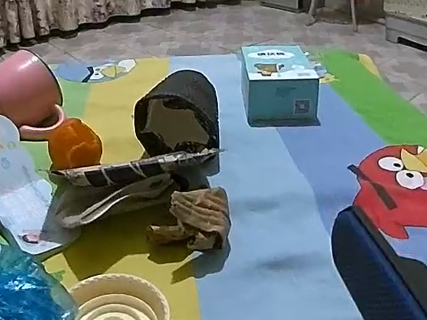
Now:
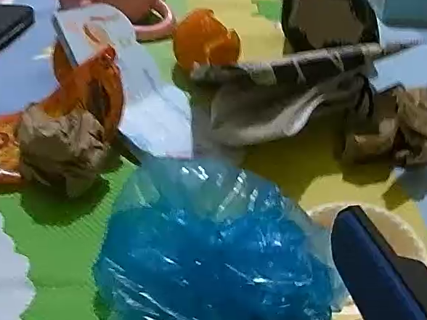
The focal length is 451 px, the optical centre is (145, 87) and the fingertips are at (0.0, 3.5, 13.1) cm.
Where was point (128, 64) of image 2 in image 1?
[11, 162]
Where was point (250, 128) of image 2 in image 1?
[71, 216]
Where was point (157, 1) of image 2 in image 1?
[54, 106]
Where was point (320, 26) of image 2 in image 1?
[172, 131]
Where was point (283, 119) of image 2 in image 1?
[87, 211]
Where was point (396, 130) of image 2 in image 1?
[188, 222]
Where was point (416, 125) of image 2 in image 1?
[190, 220]
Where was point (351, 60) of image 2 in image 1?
[152, 168]
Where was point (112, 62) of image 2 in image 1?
out of view
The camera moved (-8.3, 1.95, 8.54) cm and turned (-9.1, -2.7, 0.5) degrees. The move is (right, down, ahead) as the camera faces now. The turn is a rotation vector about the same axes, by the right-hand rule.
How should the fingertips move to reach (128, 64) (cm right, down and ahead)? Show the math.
Same point in image 1: (11, 162)
Lens distortion: too large to triangulate
Depth ≈ 28.1 cm
Right of the camera = (x − centre x) × depth / focal length = (128 − 145) × 28.1 / 451 = -1.1 cm
Down from the camera = (y − centre y) × depth / focal length = (64 − 87) × 28.1 / 451 = -1.4 cm
Offset = (right, down, depth) − fingertips = (-1.1, -1.4, 28.1) − (0.0, 3.5, 13.1) = (-1.1, -4.9, 15.0) cm
Between the fingers? no
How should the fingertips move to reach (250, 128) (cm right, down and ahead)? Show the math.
Same point in image 1: (71, 216)
Lens distortion: small
Corrected for the turn = (71, 216) rotated by (9.1, 2.7, -0.5) degrees = (95, 141)
Parallax in x = 95 − 250 = -155 px
Pixels from centre = 95 − 145 = -50 px
Depth = (focal length × move right − pixels from centre × move ahead) / parallax = (451 × (-8.3) − (-50) × 8.54) / (-155) = (-3743.3 − (-427)) / (-155) = -3316.3 / (-155) = 21.4 cm
Right of the camera = (x − centre x) × depth / focal length = (250 − 145) × 21.4 / 451 = 5.0 cm
Down from the camera = (y − centre y) × depth / focal length = (128 − 87) × 21.4 / 451 = 1.9 cm
Offset = (right, down, depth) − fingertips = (5.0, 1.9, 21.4) − (0.0, 3.5, 13.1) = (5.0, -1.6, 8.3) cm
Between the fingers? no
